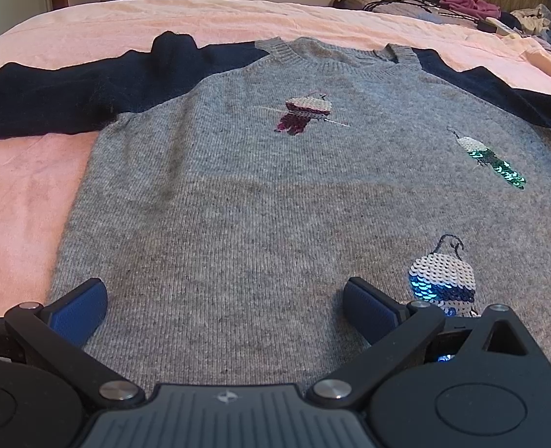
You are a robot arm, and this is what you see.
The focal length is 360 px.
Q: Do you see a grey knit sweater anywhere? Answer in JSON.
A: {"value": true}
